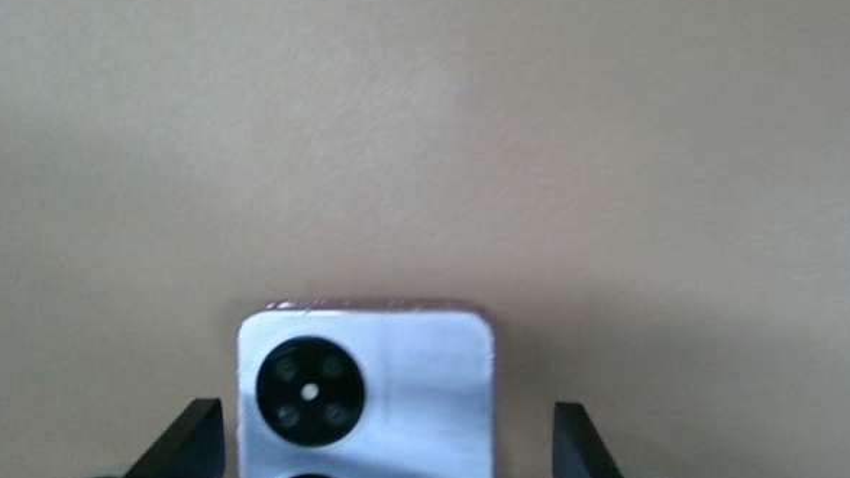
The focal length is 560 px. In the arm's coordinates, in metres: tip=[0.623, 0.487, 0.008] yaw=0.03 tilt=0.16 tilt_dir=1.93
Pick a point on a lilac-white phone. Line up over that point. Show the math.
Lilac-white phone: at (368, 433)
Going straight down, the gripper lands at: (393, 416)
Gap right in the picture ≈ -0.006 m
Gap up in the picture ≈ -0.002 m
Picture right, in the arm's axes = (cos(yaw), sin(yaw)) = (cos(0.03), sin(0.03)) = (1.000, 0.030)
Picture up, in the arm's axes = (-sin(yaw), cos(yaw)) = (-0.030, 1.000)
Move = gap right × picture right + gap up × picture up = -0.006 × (1.000, 0.030) + (-0.002) × (-0.030, 1.000) = (-0.006, -0.002) m
Target = tip + move = (0.623, 0.487) + (-0.006, -0.002) = (0.617, 0.485) m
Length of the move = √((-0.006)² + (-0.002)²) = 0.006 m
Already lined up (within 0.02 m)? 0.006 < 0.02, so yes
